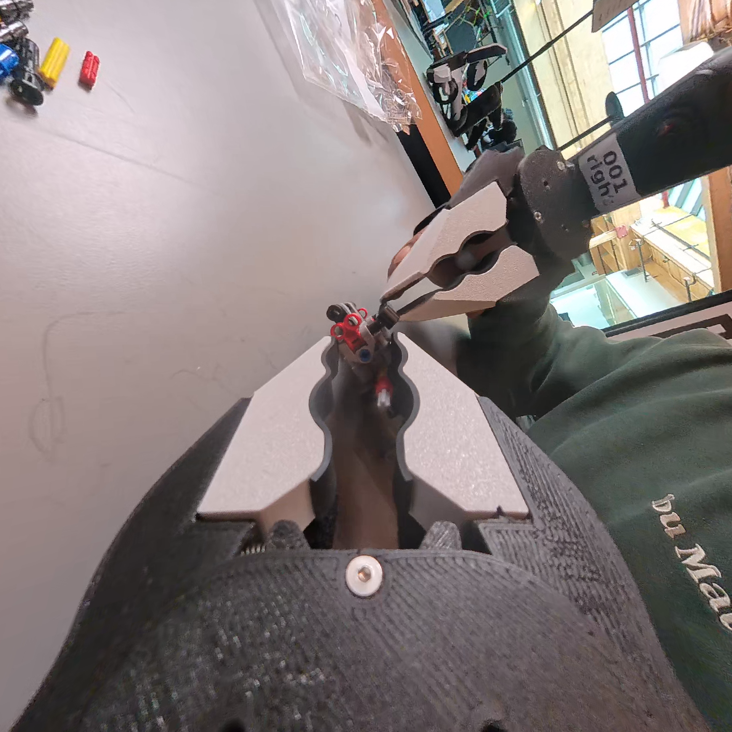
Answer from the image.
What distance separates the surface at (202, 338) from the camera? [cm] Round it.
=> 13
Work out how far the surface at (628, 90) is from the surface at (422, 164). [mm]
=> 5918
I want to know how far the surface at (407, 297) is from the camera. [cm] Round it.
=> 32
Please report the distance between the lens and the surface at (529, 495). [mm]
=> 67
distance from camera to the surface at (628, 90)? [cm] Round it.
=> 410
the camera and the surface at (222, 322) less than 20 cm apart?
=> yes
